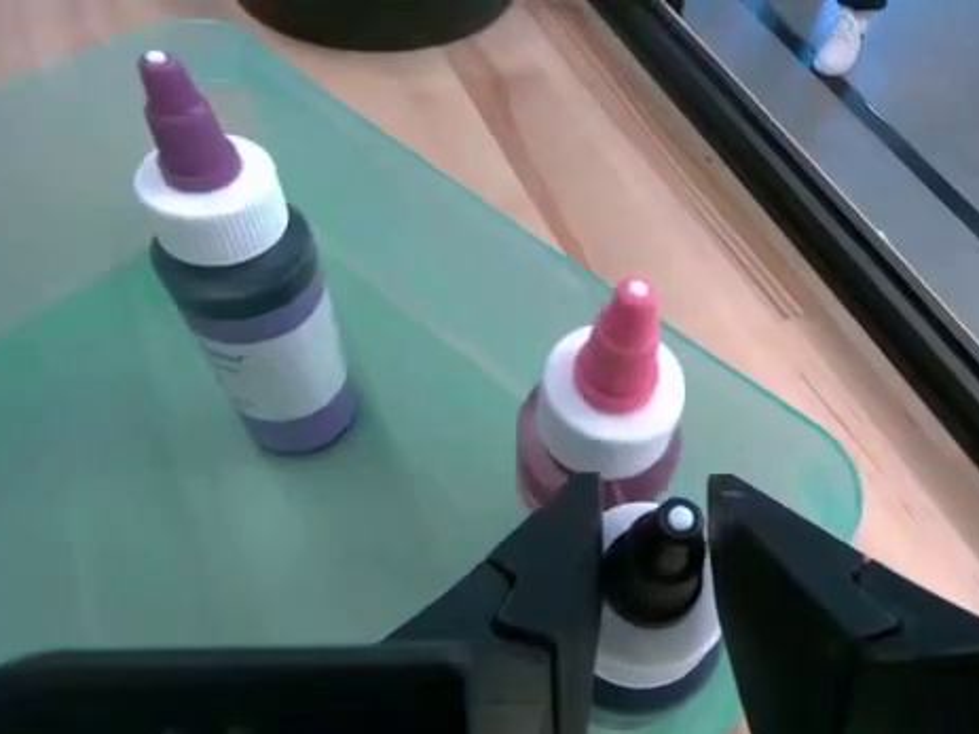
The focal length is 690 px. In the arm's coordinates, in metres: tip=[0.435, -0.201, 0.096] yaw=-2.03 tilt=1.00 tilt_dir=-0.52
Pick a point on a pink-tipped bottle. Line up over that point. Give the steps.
Pink-tipped bottle: pixel (605, 402)
Going straight down, the gripper lands at: (659, 501)
Gap right in the picture ≈ -0.009 m
Gap up in the picture ≈ 0.018 m
Picture right, in the arm's axes = (cos(yaw), sin(yaw)) = (cos(-2.03), sin(-2.03)) = (-0.443, -0.896)
Picture up, in the arm's axes = (-sin(yaw), cos(yaw)) = (0.896, -0.443)
Move = gap right × picture right + gap up × picture up = -0.009 × (-0.443, -0.896) + 0.018 × (0.896, -0.443) = (0.020, 0.000) m
New position = tip + move = (0.435, -0.201) + (0.020, 0.000) = (0.455, -0.201) m
Length of the move = √(0.020² + 0.000²) = 0.02000 m
Already lined up (within 0.02 m)? 0.02000 ≥ 0.02, so no
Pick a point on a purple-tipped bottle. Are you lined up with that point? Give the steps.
Purple-tipped bottle: pixel (235, 276)
Going straight down, the gripper lands at: (659, 501)
Gap right in the picture ≈ -0.088 m
Gap up in the picture ≈ 0.058 m
Picture right, in the arm's axes = (cos(yaw), sin(yaw)) = (cos(-2.03), sin(-2.03)) = (-0.443, -0.896)
Picture up, in the arm's axes = (-sin(yaw), cos(yaw)) = (0.896, -0.443)
Move = gap right × picture right + gap up × picture up = -0.088 × (-0.443, -0.896) + 0.058 × (0.896, -0.443) = (0.091, 0.053) m
New position = tip + move = (0.435, -0.201) + (0.091, 0.053) = (0.526, -0.148) m
Length of the move = √(0.091² + 0.053²) = 0.105 m
Lined up (within 0.02 m)? 0.105 ≥ 0.02, so no
